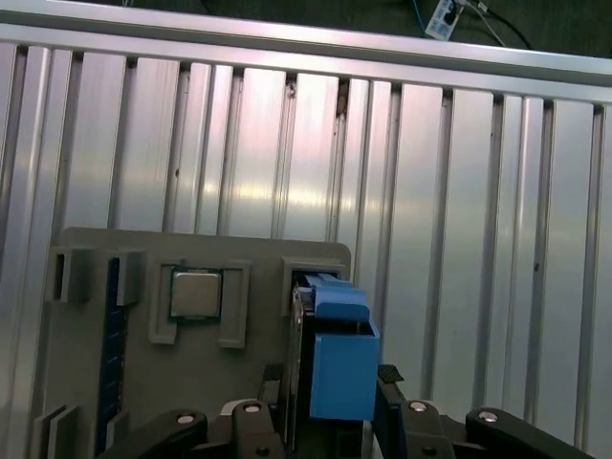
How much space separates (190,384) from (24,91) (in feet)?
0.813

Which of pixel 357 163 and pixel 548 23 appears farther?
pixel 548 23

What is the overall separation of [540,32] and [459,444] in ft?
4.772

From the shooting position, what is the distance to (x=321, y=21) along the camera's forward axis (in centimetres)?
114.1

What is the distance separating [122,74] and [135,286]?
0.159 meters

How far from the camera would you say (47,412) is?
0.263 meters

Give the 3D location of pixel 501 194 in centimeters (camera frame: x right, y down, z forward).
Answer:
(15.1, -3.0, 28.8)

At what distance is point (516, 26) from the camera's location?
46.19 inches

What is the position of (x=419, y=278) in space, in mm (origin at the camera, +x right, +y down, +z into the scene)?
(86, 33, 282)

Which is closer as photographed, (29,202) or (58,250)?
(58,250)

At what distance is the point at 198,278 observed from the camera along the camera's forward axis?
259 millimetres

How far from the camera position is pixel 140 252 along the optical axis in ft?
0.863

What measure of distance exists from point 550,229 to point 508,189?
4.4cm

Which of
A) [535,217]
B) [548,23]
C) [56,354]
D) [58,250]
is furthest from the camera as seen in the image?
[548,23]

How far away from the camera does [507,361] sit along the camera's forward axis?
0.927 ft

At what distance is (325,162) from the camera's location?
284 mm

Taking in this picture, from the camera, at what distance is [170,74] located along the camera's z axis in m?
0.282
